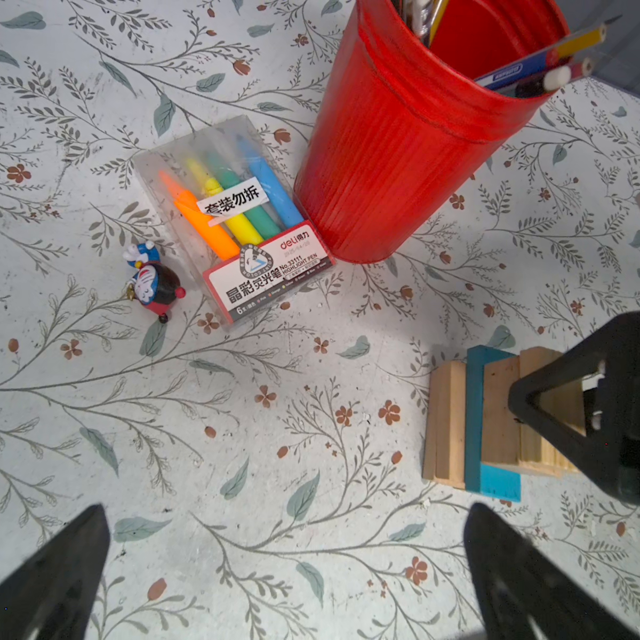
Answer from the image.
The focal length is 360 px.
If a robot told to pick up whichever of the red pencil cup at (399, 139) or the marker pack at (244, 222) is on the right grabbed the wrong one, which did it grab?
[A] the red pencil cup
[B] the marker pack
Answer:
B
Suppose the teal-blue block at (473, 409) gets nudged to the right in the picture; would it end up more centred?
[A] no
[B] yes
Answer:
A
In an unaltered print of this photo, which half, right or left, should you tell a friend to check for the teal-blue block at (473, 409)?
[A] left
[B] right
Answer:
B
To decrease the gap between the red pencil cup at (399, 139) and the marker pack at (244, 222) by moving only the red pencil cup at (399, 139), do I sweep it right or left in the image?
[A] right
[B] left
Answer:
B
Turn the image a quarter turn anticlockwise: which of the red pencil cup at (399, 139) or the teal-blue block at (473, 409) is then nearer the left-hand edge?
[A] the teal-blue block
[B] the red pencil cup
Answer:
B
